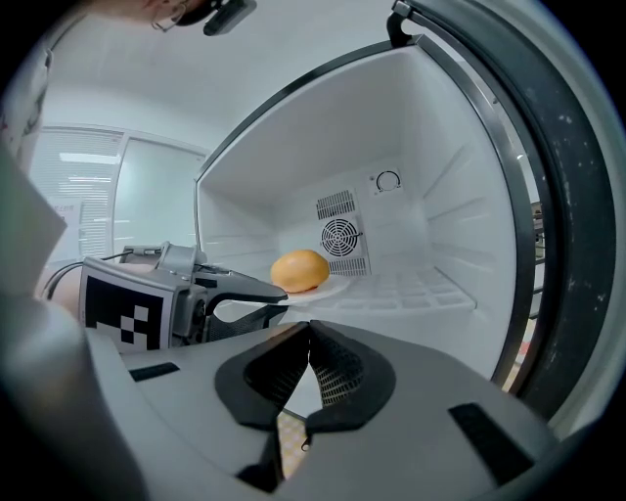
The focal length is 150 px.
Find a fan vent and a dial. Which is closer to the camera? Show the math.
Fan vent: pixel (338, 235), depth ~ 31.9 cm
Dial: pixel (388, 180), depth ~ 25.8 cm
Depths: 25.8 < 31.9
Closer: dial
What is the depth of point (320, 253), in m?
0.345
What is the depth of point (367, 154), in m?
0.233
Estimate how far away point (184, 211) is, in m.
1.158
